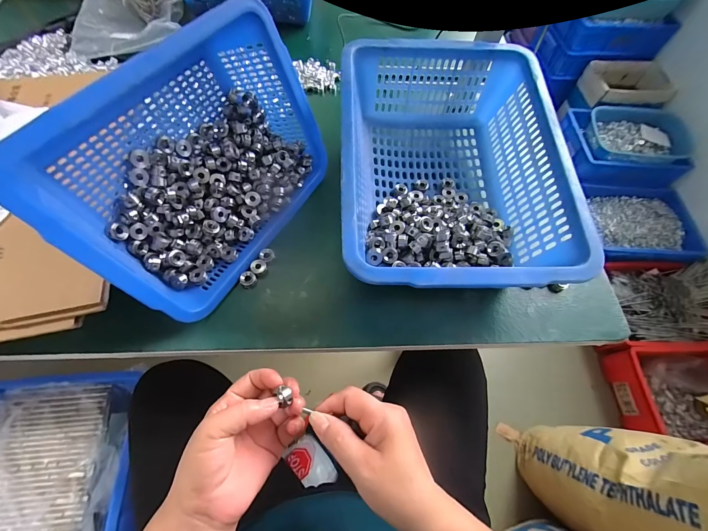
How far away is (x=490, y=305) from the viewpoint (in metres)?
0.410

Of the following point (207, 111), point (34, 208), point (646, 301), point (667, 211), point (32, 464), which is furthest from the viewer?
point (667, 211)

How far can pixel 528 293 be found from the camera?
41.5cm

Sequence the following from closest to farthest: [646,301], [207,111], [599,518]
[207,111], [599,518], [646,301]

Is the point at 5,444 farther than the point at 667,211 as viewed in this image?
No

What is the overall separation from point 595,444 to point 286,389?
935 mm

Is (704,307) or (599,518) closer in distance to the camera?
(599,518)

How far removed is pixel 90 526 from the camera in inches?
21.88

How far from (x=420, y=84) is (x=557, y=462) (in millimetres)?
999

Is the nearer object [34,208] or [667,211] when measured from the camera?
[34,208]

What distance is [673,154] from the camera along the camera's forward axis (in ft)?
4.195

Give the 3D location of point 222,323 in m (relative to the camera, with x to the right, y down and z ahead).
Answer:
(-0.161, 0.071, 0.384)

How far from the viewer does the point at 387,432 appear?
25.0 centimetres

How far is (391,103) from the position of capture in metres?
0.497

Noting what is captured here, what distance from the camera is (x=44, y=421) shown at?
0.593 meters

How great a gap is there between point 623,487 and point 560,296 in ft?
1.872

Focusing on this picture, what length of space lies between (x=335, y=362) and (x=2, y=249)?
0.820 m

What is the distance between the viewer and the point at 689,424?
1.070 metres

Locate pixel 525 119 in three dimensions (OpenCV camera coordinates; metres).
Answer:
(0.236, -0.201, 0.432)

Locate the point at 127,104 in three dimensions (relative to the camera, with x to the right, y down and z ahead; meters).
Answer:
(-0.244, -0.173, 0.337)

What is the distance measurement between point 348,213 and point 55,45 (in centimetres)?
68.6

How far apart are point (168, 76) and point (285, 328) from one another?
323mm

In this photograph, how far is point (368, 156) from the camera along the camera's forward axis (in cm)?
49.1
